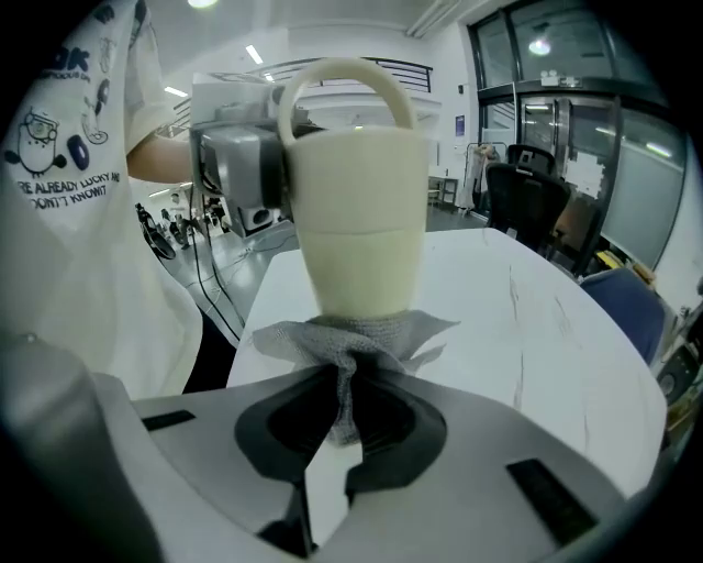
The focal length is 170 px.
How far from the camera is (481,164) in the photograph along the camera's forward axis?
2.07 m

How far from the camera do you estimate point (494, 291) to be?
0.23 metres

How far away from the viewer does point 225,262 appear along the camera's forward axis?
219.1cm

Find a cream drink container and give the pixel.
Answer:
[359, 194]

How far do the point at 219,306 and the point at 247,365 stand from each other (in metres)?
1.75

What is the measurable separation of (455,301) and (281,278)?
12.17 inches

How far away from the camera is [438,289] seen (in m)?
0.26

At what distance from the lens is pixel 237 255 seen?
7.616ft

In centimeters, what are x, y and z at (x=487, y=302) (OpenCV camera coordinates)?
(22.0, 2.8, 21.5)

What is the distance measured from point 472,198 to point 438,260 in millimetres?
3956

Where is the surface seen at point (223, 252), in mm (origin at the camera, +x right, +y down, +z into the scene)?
(-2205, -583, 2510)

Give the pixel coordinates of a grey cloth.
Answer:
(349, 350)

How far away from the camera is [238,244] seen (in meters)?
2.69

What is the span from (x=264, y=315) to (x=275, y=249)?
2364 millimetres

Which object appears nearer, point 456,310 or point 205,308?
point 456,310

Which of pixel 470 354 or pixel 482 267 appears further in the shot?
pixel 482 267

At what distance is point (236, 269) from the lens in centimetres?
197.8

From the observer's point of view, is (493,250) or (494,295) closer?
(494,295)

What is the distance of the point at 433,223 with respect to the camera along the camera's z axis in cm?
273.9
